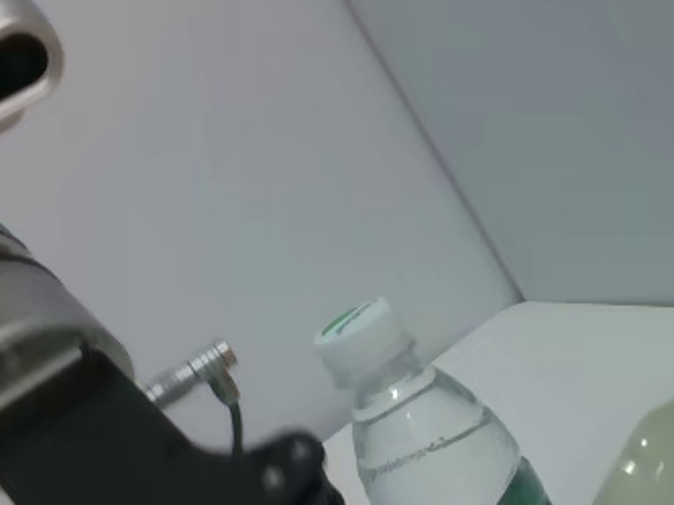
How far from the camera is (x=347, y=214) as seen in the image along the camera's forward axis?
92.5cm

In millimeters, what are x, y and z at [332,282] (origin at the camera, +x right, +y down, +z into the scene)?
(-3, 22, 926)

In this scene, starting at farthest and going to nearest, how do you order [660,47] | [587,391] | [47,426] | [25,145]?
1. [25,145]
2. [587,391]
3. [660,47]
4. [47,426]

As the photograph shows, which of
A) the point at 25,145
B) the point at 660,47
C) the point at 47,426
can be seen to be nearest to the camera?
the point at 47,426

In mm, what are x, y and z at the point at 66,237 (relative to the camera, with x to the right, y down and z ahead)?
(-183, -10, 868)

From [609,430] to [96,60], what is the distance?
43.3 cm

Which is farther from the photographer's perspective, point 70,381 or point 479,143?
point 479,143

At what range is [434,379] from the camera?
1.461 feet

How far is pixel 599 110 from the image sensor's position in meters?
0.73

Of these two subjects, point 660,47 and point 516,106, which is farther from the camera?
point 516,106

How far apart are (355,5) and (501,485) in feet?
1.78

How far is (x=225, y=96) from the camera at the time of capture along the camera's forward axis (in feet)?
2.93

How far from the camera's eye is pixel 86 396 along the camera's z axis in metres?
0.35

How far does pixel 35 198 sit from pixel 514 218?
33.2 centimetres

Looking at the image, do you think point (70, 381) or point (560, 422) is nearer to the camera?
point (70, 381)

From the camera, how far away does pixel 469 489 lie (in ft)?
1.42

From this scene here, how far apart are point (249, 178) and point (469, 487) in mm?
501

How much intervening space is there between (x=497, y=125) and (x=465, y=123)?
0.04m

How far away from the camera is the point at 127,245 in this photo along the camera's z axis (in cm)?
88.1

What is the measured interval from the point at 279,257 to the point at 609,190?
0.26 meters

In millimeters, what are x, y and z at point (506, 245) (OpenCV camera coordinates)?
(128, -6, 930)

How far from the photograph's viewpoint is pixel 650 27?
64.9 centimetres

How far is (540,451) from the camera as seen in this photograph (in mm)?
699
